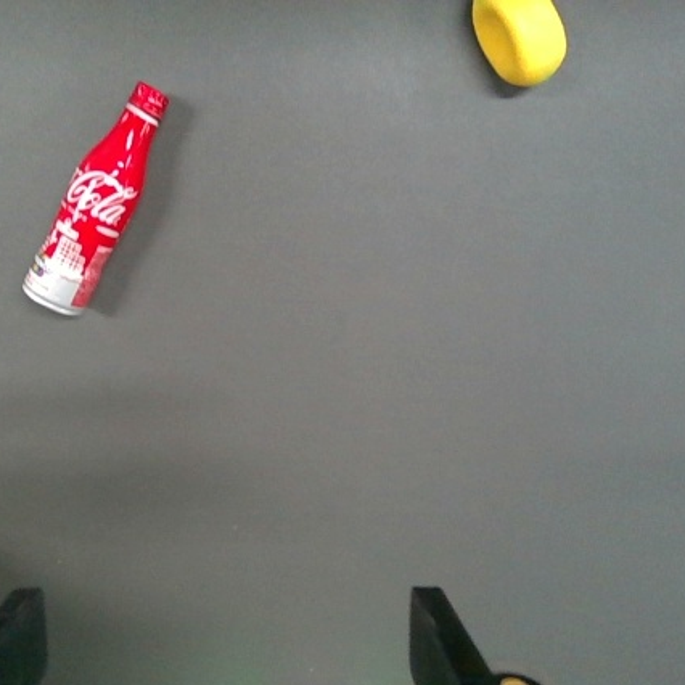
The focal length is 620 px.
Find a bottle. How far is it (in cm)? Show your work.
Location: (97, 208)
Opposite edges: (47, 307), (154, 89)
Apparent size = √((154 − 47)² + (307 − 89)²) = 243 px
Real size ≈ 18.6 cm
Depth = focal length × real size ÷ apparent size = 620 × 18.6 ÷ 243 = 47.5 cm
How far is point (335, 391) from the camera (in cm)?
56.0
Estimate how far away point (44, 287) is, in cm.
48.5
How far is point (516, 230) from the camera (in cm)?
52.1
